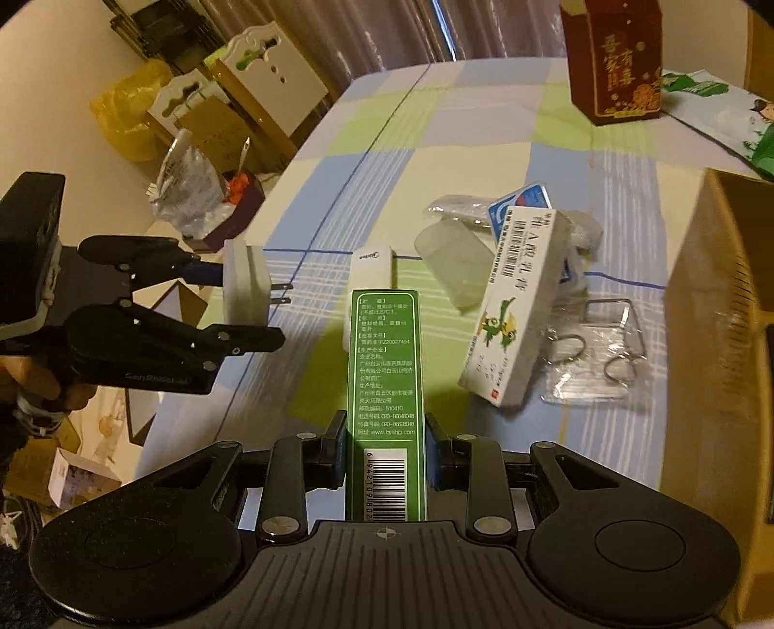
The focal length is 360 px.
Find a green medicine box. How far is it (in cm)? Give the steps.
Pixel: (385, 409)
Edge pixels: (348, 405), (423, 405)
Size in the image = 423 − 348 = 75 px
True size ≈ 2.4 cm
Distance from the camera = focal length × true size / size in the image = 360 × 2.4 / 75 = 11.5 cm
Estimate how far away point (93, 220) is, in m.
1.04
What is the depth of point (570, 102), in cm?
34.4
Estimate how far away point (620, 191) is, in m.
0.27
